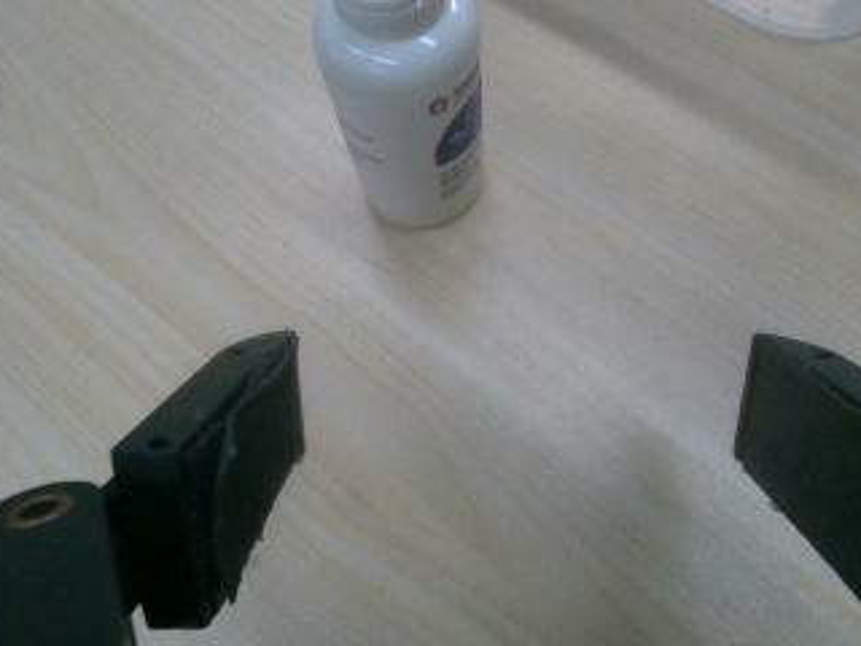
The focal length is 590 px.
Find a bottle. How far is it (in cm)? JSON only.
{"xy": [402, 114], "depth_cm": 10.5}
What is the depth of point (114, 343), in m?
0.136
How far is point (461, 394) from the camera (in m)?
0.129
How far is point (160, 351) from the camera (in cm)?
13.5
